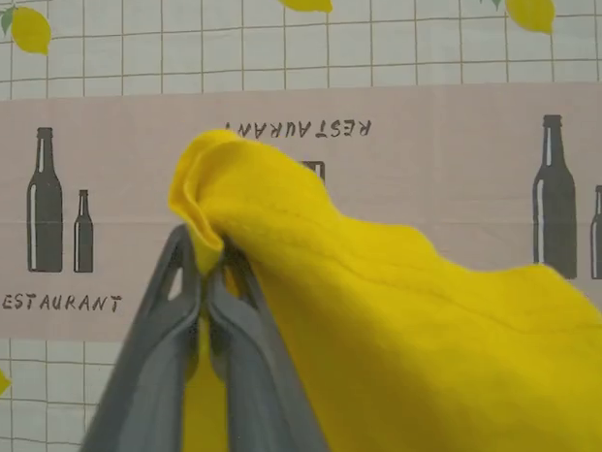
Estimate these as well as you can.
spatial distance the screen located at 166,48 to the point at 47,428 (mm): 491
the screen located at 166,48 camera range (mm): 541
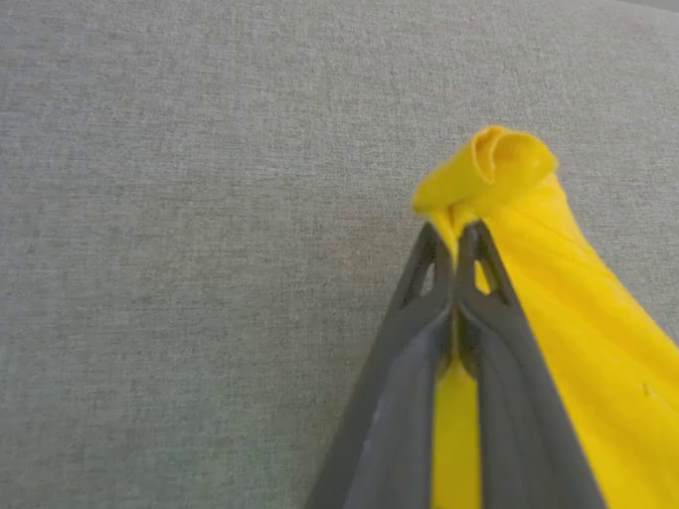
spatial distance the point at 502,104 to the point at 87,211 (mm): 153
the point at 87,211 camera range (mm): 161
